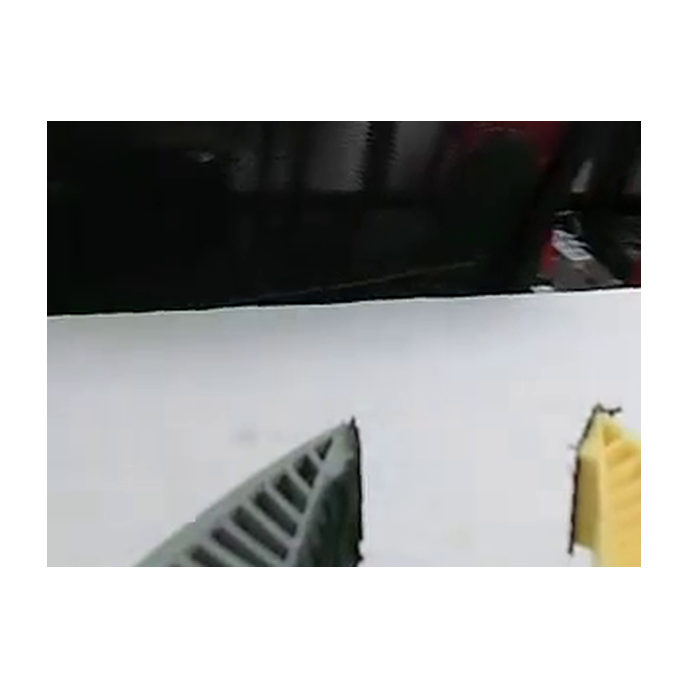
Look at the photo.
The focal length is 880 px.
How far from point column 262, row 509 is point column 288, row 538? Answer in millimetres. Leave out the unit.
7

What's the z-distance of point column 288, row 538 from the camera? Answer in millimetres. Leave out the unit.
106

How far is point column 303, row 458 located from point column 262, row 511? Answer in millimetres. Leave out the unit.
13

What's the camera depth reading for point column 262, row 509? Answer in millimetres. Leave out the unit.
112

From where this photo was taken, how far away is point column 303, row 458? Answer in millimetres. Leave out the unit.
123

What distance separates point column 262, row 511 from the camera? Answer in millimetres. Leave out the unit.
111

